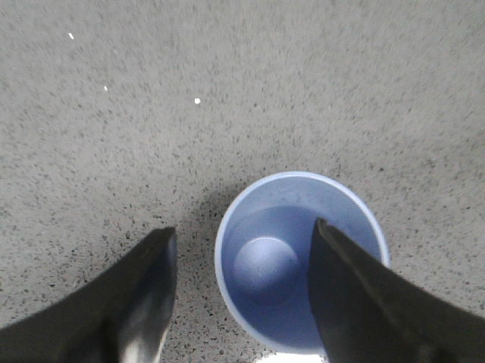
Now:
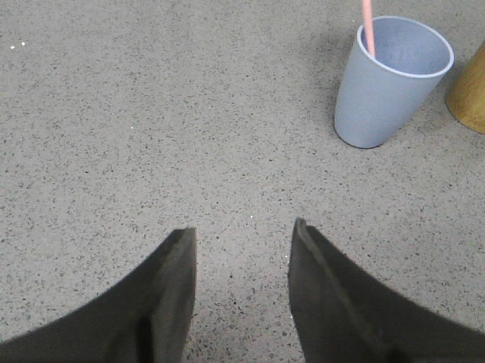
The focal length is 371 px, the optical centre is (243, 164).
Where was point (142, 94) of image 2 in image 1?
[116, 148]
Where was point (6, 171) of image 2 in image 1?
out of view
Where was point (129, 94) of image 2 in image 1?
[99, 150]
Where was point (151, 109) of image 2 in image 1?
[130, 172]
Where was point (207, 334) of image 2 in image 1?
out of view
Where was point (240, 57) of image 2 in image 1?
[245, 71]
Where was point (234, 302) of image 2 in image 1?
out of view
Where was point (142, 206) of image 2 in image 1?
hidden
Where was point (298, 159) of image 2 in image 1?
hidden
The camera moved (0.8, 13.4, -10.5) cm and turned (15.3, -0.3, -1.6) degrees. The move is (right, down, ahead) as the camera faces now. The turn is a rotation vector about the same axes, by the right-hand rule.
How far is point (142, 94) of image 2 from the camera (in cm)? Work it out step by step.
In image 1: (116, 148)
Lens distortion: small
Without the rotation = (116, 148) rotated by (-15.3, 0.3, 1.6) degrees = (114, 245)
Disparity in y = 245 - 94 = 151 px
Pixels from centre = 245 - 164 = 81 px
Depth = (focal length * move down - pixels from centre * move ahead) / disparity = (371 * 13.4 - 81 * (-10.5)) / 151 = (4971.4 - (-850.5)) / 151 = 5821.9 / 151 = 38.6 cm
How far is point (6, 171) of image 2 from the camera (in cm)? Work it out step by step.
In image 1: out of view, so can't triangulate
Estimated depth ≈ 31.8 cm
